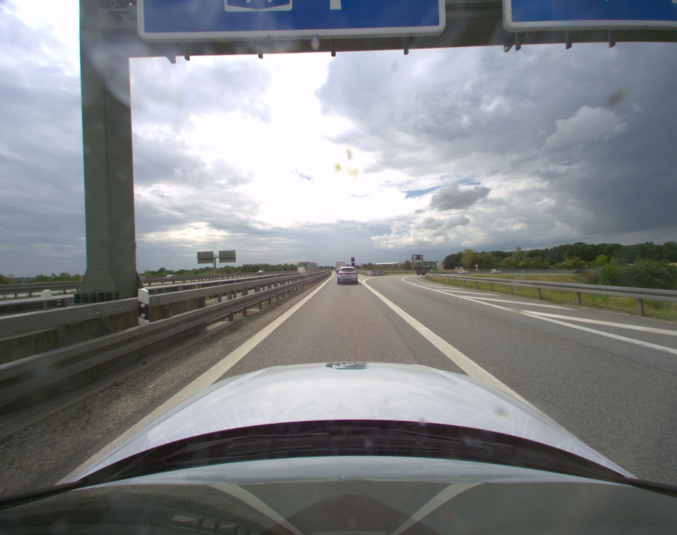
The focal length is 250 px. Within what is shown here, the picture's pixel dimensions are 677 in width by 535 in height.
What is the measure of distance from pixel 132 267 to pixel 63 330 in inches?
77.8

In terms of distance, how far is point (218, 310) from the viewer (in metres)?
6.23

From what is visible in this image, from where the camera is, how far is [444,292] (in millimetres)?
14237

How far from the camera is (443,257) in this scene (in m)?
58.1

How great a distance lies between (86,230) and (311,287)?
17.3m

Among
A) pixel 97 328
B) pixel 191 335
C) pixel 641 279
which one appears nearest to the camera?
pixel 97 328

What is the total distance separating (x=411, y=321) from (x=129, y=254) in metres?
6.52

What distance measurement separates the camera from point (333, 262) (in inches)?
2527

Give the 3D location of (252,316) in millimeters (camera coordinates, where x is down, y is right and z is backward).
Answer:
(1667, -3020, -8469)

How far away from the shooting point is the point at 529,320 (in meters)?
6.93

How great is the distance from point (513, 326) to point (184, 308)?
7.75 meters

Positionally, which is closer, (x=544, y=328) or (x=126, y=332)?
(x=126, y=332)

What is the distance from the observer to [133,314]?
4224mm

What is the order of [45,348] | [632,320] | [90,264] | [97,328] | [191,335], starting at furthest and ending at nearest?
[632,320] > [191,335] > [90,264] > [97,328] > [45,348]

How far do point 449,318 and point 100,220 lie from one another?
809 cm

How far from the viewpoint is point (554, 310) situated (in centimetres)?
823

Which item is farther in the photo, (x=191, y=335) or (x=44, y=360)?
(x=191, y=335)

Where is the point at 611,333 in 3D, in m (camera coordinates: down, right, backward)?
(1.44, 5.77, -5.44)

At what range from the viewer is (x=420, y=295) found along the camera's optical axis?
1338cm

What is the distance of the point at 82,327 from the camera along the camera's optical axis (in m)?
3.39

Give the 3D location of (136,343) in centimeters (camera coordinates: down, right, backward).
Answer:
(112, -302, -370)

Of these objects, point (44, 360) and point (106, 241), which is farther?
point (106, 241)

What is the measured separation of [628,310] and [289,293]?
14.6 m
